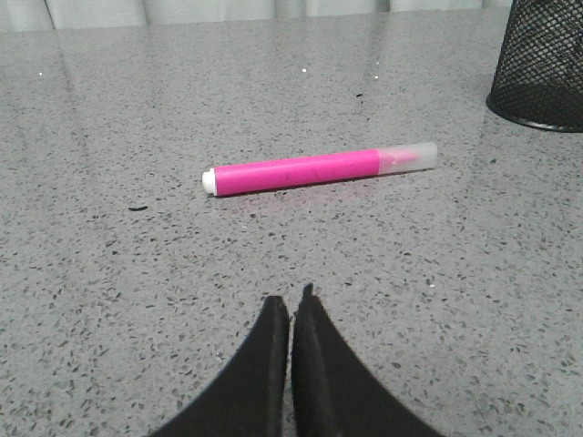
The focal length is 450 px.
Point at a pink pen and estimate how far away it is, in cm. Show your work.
Pixel: (319, 167)
Edges: (201, 183), (437, 157)
Apparent span = √((437 − 201)² + (183 − 157)²) = 237 px
Physical span ≈ 13.6 cm
Distance = focal length × physical span / apparent span = 450 × 13.6 / 237 = 25.8 cm
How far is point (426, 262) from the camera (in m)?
0.197
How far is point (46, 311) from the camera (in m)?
0.178
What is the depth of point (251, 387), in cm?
7.2
